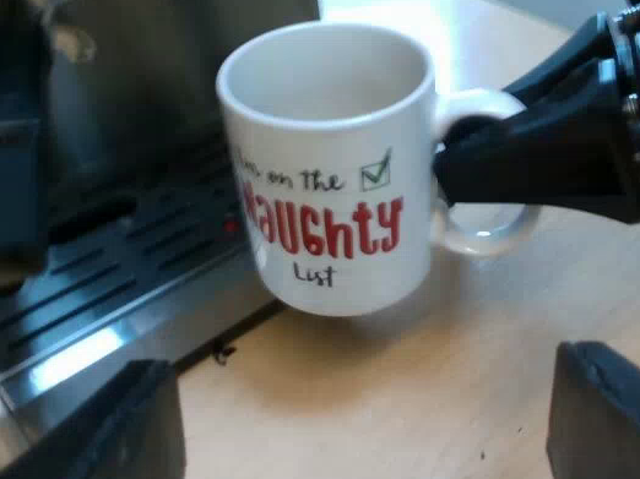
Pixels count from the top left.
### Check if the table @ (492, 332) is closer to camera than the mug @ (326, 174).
no

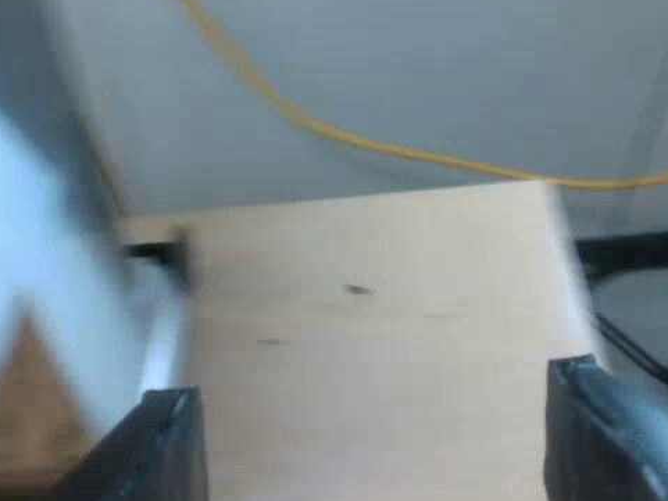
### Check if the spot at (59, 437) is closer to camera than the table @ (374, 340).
yes

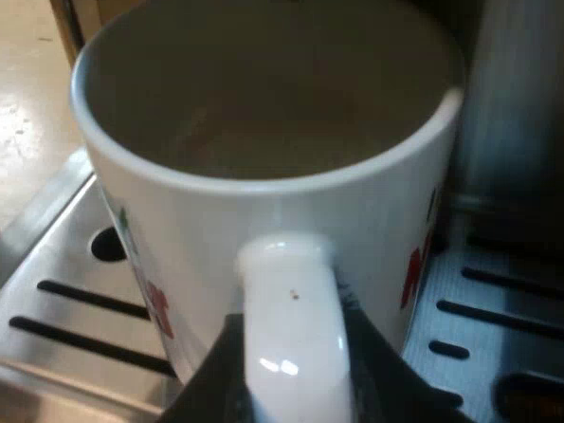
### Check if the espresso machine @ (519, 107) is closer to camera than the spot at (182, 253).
no

